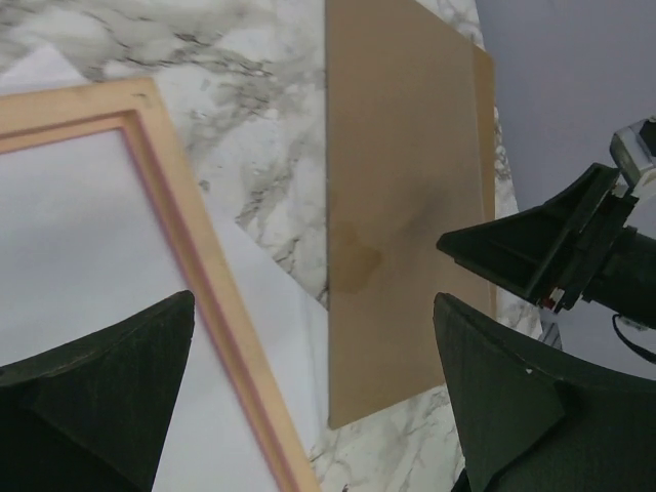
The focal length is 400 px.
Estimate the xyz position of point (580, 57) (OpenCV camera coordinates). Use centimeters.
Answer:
(31.1, -24.1, 49.6)

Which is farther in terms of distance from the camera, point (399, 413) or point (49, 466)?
point (399, 413)

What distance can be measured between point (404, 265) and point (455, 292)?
0.103 m

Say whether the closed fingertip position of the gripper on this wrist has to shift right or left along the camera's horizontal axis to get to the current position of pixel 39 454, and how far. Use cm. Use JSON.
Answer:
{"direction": "left", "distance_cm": 4.4}

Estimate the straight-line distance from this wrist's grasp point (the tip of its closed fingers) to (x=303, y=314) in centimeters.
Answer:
16.6

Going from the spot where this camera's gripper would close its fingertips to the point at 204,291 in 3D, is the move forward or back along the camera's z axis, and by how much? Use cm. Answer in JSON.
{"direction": "forward", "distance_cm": 9.8}

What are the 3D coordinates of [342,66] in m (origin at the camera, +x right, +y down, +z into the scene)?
(0.010, -0.158, 0.343)

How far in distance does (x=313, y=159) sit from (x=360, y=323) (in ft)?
0.480

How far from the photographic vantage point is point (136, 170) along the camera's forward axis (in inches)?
8.98

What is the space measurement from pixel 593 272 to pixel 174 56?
298mm

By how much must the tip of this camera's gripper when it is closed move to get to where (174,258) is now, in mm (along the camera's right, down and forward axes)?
(-88, -14, 94)

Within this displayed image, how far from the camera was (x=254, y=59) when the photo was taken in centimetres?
28.4

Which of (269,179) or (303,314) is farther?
(303,314)

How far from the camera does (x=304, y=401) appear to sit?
31.2cm

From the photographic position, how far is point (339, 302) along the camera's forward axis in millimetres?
337

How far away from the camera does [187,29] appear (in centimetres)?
25.0

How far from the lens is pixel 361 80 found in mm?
358

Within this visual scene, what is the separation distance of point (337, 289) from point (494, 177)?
0.325 metres

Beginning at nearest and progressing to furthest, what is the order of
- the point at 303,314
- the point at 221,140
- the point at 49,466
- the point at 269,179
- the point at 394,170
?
the point at 49,466, the point at 221,140, the point at 269,179, the point at 303,314, the point at 394,170

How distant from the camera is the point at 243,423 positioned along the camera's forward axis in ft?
0.900

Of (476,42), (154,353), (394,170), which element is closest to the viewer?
(154,353)

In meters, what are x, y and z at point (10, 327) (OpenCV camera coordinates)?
(-0.152, 0.036, 0.188)

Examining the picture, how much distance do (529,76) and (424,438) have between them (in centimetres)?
48.0

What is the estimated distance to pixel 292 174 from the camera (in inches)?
12.05

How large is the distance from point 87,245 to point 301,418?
19.7 cm

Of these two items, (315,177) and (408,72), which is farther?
(408,72)

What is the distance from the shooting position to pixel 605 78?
1.605 ft
